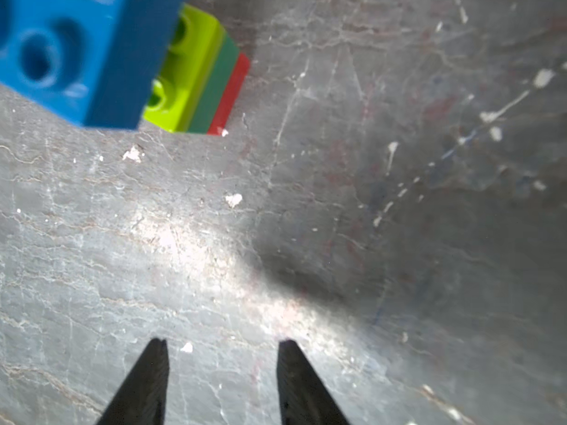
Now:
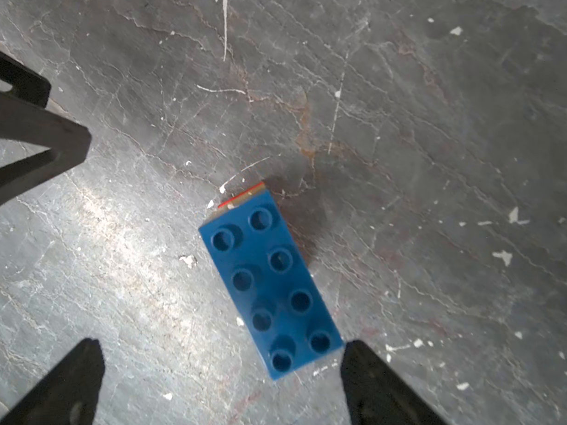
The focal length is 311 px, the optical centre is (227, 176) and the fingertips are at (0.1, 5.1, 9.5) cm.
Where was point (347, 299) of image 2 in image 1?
[376, 76]
